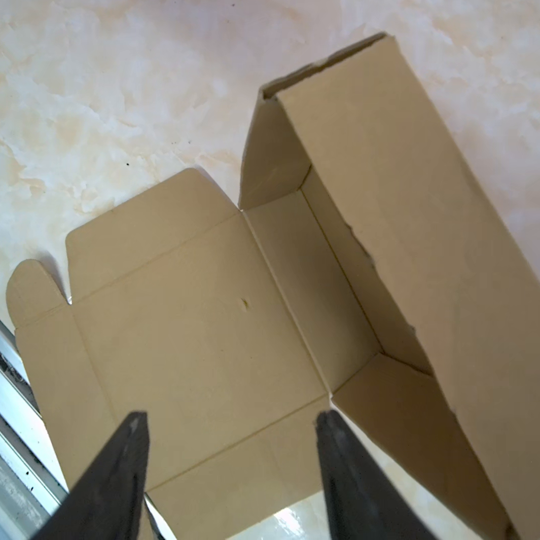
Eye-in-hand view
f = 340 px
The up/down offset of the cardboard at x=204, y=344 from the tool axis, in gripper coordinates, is 3.8 in down.
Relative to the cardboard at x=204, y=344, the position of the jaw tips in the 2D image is lower.
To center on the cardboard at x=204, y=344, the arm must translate left.
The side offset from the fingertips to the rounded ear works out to 6.0 in left.
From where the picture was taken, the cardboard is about 10.1 in away.
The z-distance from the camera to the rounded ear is 10.7 in.
